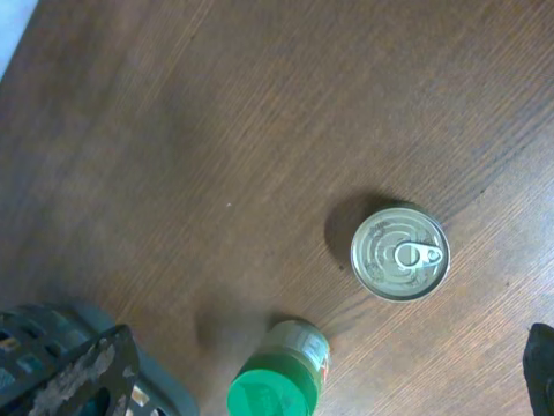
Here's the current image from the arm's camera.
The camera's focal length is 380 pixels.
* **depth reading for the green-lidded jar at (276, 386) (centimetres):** 27.4
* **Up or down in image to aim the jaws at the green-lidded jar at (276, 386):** down
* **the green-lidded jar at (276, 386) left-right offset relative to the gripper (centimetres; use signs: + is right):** -4.3
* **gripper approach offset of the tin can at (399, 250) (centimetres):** 18.0
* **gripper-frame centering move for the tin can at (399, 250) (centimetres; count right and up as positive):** (5.0, -8.1)
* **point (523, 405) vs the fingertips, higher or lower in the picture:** lower
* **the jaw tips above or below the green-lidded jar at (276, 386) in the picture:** above
